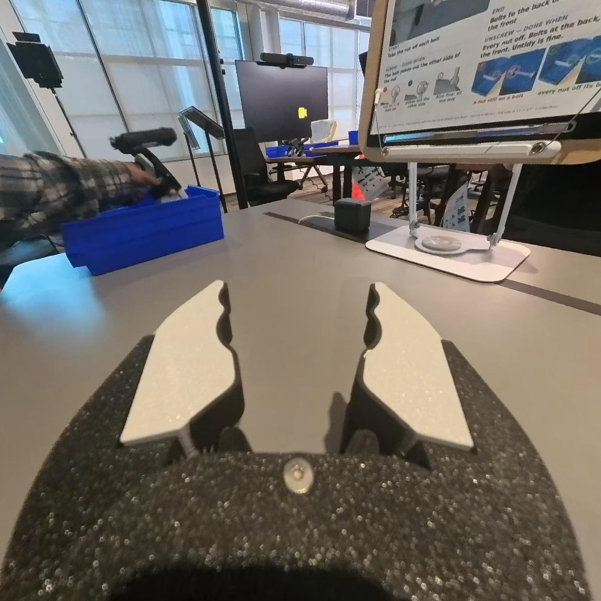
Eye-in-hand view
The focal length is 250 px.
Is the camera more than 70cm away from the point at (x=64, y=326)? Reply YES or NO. NO
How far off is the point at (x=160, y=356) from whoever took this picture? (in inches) 3.1in
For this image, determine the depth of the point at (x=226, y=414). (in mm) 70mm
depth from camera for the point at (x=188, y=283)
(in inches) 16.4in
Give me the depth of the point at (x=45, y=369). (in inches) 10.8in
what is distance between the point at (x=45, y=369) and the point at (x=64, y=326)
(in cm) 8.9cm
